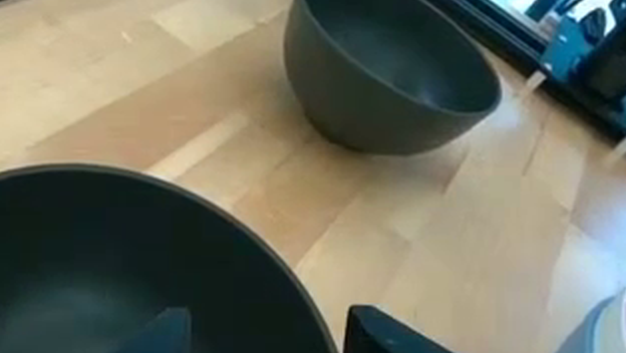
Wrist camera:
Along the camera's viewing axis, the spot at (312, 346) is 9 in out.
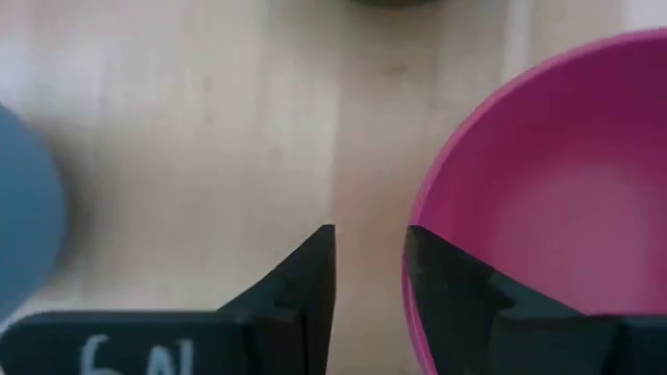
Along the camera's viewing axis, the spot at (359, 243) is 7 in out.
